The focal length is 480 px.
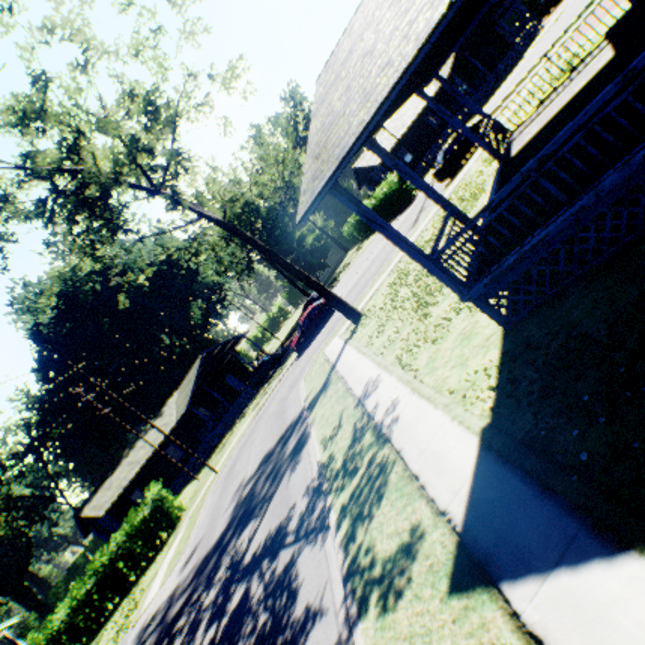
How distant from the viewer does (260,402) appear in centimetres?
3821

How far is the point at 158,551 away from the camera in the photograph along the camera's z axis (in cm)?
3261

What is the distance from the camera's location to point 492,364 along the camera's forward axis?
353 inches

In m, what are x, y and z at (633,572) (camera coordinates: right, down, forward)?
(2.62, 2.08, 4.17)

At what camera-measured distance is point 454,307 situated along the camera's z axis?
42.0 feet

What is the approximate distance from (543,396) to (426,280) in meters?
11.3

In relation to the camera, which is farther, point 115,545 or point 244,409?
point 244,409

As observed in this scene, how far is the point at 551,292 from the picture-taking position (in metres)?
8.60

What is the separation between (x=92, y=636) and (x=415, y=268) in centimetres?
3157

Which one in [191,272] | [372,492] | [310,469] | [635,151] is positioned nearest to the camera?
[635,151]

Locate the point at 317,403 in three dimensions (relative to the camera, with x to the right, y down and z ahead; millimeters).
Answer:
(-168, 3180, 19456)

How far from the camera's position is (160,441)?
47.7 metres

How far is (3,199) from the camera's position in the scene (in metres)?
18.4

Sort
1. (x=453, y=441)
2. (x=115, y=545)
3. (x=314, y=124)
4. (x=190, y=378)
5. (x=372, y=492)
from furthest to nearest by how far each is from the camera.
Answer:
(x=190, y=378) > (x=115, y=545) > (x=314, y=124) > (x=372, y=492) > (x=453, y=441)

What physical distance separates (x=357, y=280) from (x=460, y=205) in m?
16.7

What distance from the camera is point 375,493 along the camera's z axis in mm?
9510

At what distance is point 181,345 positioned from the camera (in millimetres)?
63826

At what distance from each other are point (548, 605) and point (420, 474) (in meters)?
3.80

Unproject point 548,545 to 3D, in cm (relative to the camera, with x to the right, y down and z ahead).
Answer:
(234, 229, 513)

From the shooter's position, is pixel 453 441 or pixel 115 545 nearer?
pixel 453 441

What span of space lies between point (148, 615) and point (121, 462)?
104 feet

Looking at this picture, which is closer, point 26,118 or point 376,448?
point 376,448

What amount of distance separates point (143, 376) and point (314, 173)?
56.6 m
